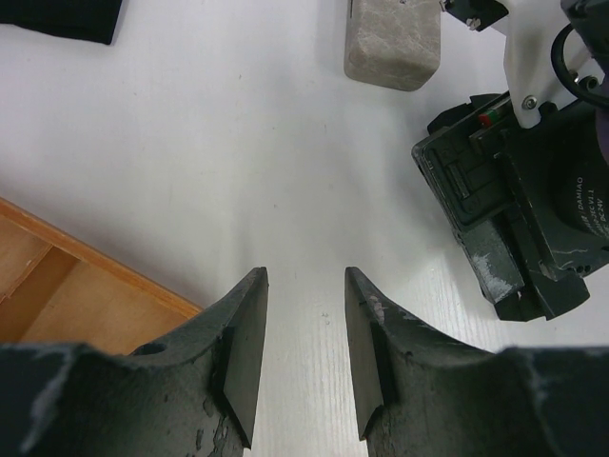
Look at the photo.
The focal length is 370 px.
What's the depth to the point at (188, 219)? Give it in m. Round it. 0.24 m
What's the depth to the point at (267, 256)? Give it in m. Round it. 0.25 m
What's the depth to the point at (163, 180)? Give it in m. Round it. 0.24 m
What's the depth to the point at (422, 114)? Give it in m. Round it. 0.30 m
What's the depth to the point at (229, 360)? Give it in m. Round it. 0.08 m
